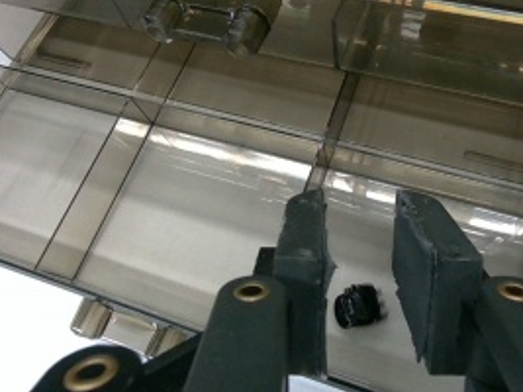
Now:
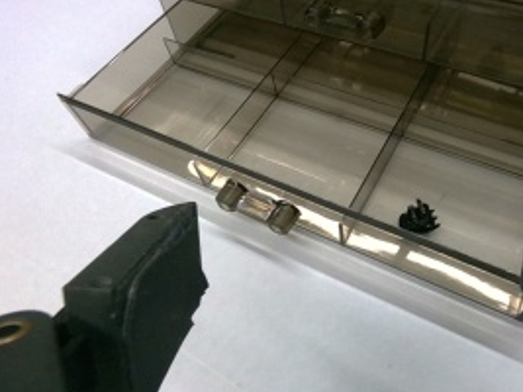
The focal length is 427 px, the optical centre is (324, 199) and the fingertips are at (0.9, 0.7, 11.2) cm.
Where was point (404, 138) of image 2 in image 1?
[332, 169]
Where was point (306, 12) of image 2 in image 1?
[145, 22]
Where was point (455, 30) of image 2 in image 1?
[372, 26]
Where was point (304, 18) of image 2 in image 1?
[145, 30]
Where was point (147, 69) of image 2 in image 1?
out of view
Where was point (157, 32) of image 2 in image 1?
out of view
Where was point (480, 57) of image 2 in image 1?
[413, 60]
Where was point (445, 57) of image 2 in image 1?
[366, 63]
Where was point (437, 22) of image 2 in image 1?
[345, 17]
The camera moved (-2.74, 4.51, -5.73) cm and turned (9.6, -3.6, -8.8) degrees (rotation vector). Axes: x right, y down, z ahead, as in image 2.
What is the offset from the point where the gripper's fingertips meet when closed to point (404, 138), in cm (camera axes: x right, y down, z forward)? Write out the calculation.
In image 1: (332, 169)
Lens distortion: small
With the camera's turn undone = (332, 169) rotated by (-9.6, 3.6, 8.8) degrees = (358, 244)
Shift in y = 244 - 138 = 106 px
Pixels from centre = 244 - 199 = 45 px
Depth = (focal length · move down - pixels from centre · move ahead) / shift = (427 · 4.51 - 45 · (-5.73)) / 106 = (1925.77 - (-257.85)) / 106 = 2183.62 / 106 = 20.6 cm
Right of the camera = (x - centre x) · depth / focal length = (404 - 324) · 20.6 / 427 = 3.9 cm
Down from the camera = (y - centre y) · depth / focal length = (138 - 199) · 20.6 / 427 = -2.9 cm
From the fingertips = (right, down, depth) - fingertips = (3.9, -2.9, 20.6) - (0.9, 0.7, 11.2) = (3.0, -3.6, 9.4) cm
Between the fingers? no
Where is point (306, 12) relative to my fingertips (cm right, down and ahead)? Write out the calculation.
In image 1: (145, 22)
Lens distortion: small
With the camera's turn undone = (145, 22) rotated by (-9.6, 3.6, 8.8) degrees = (206, 83)
Shift in x = 206 - 306 = -100 px
Pixels from centre = 206 - 324 = -118 px
Depth = (focal length · move right - pixels from centre · move ahead) / shift = (427 · (-2.74) - (-118) · (-5.73)) / (-100) = (-1169.98 - 676.14) / (-100) = -1846.12 / (-100) = 18.5 cm
Right of the camera = (x - centre x) · depth / focal length = (306 - 324) · 18.5 / 427 = -0.8 cm
Down from the camera = (y - centre y) · depth / focal length = (12 - 199) · 18.5 / 427 = -8.1 cm
From the fingertips = (right, down, depth) - fingertips = (-0.8, -8.1, 18.5) - (0.9, 0.7, 11.2) = (-1.7, -8.8, 7.3) cm
Between the fingers? no
